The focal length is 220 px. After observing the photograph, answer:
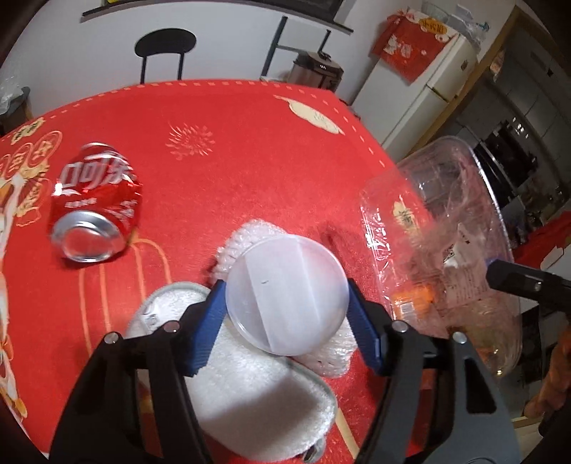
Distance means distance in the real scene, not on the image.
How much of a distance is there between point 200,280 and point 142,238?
0.066m

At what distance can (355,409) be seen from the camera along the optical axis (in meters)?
0.139

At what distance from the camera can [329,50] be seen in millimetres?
1112

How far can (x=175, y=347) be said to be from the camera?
0.063 meters

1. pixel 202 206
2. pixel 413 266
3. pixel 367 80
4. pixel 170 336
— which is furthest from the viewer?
pixel 367 80

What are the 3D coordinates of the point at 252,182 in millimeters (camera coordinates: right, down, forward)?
(-36, -50, 233)

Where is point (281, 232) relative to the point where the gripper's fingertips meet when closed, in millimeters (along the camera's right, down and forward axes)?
(-3, -32, 30)

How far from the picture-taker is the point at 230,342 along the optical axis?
11.9 cm

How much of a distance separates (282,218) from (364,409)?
8.20 inches

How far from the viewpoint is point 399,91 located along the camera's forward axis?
45.10 inches

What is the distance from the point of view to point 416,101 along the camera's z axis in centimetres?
107.6

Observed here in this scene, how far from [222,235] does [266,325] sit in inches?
4.23

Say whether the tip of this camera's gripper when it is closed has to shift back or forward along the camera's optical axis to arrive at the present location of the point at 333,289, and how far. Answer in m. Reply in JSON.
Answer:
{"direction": "back", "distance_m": 0.020}

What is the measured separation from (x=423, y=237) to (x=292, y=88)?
16.34 inches

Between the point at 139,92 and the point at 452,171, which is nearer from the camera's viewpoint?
the point at 452,171

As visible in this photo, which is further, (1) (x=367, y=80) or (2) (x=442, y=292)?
(1) (x=367, y=80)

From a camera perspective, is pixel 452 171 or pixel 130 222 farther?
pixel 130 222

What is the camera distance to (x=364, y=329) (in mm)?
81

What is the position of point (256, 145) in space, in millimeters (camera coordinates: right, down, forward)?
(-37, -107, 268)

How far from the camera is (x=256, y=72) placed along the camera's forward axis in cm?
109.5

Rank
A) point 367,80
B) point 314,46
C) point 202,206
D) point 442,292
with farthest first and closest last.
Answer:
point 367,80, point 314,46, point 202,206, point 442,292

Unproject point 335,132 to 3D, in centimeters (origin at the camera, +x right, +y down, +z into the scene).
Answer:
(8.7, -16.8, 35.0)

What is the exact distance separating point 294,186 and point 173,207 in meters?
0.135

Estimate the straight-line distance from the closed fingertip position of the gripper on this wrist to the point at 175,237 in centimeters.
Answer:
10.9

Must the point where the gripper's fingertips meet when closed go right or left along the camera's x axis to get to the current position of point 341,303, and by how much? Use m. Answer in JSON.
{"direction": "right", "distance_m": 0.030}

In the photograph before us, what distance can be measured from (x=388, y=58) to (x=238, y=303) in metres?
1.738

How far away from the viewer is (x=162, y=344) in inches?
2.38
